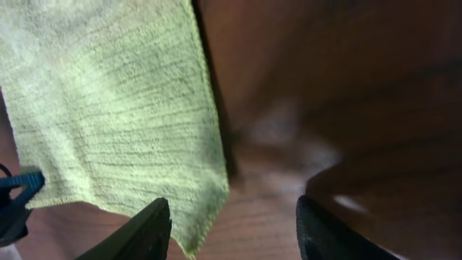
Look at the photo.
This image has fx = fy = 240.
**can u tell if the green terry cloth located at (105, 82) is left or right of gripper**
left

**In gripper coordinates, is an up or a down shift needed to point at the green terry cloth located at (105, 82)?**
up

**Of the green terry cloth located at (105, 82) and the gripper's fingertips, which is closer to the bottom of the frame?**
the gripper's fingertips

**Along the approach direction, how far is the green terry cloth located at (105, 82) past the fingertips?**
73 mm

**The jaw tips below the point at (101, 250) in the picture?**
no

